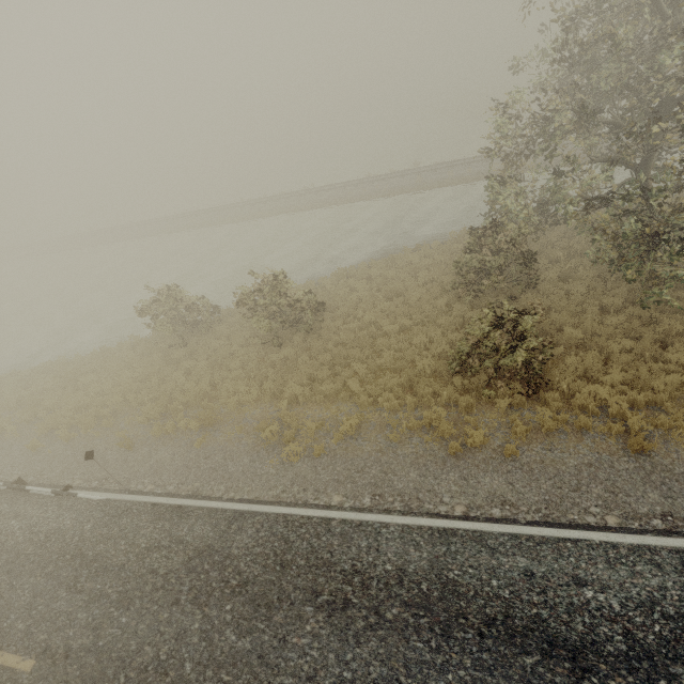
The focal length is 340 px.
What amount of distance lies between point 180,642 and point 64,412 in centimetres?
1142

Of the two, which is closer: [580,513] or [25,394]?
[580,513]

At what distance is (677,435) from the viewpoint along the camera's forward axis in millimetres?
8094

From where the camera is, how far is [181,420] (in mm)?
12219

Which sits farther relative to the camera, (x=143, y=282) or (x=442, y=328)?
(x=143, y=282)

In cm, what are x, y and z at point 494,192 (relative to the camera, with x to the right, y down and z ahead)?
(569, -557, 1278)

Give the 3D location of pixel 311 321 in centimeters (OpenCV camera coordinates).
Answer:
(-132, -90, 1480)

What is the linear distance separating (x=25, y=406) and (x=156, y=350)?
6.30 meters

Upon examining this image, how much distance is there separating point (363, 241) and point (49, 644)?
22.2 m

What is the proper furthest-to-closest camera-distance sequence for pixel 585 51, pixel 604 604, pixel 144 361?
1. pixel 144 361
2. pixel 585 51
3. pixel 604 604

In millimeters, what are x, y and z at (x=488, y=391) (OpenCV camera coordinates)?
(4330, 1464, 10078)

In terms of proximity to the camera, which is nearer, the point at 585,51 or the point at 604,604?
the point at 604,604

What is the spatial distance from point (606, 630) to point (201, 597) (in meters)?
7.62

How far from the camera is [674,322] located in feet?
36.3

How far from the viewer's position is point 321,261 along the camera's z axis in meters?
22.2

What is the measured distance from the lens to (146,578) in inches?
313

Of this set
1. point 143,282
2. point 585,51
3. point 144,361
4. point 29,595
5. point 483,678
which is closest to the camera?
point 483,678

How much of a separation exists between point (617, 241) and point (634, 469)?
656 cm

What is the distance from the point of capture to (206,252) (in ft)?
98.1

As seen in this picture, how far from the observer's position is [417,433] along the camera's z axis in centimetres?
976

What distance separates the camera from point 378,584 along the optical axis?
270 inches

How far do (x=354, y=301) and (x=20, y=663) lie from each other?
14289 mm
